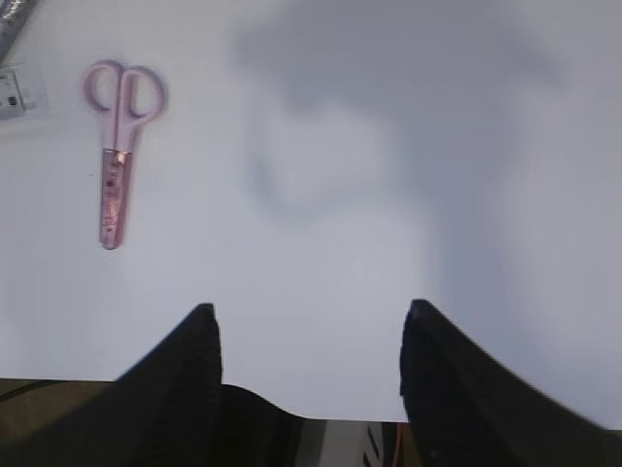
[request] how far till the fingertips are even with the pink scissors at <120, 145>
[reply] Something like 0.205 metres.
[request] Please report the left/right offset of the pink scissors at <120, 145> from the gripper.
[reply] Something like 0.118 metres left.
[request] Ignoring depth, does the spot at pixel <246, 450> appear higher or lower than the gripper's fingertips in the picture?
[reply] The spot at pixel <246, 450> is lower in the picture.
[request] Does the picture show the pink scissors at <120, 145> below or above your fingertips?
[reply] The pink scissors at <120, 145> appears above the fingertips in the picture.
